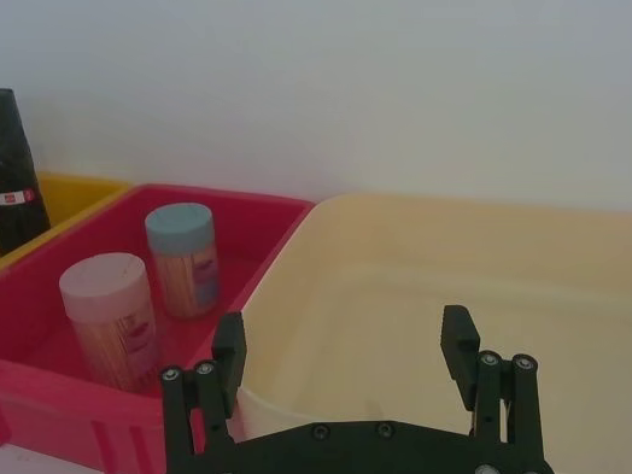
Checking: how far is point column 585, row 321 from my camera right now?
0.352 m

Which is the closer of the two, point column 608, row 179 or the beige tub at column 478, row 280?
point column 608, row 179

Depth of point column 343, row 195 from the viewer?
0.394 m

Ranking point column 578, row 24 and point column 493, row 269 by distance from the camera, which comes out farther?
point column 493, row 269

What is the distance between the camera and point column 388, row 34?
0.341 m

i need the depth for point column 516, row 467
0.104 m

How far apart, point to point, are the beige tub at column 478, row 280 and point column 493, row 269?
0.016 m

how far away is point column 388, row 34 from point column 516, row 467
0.310 m

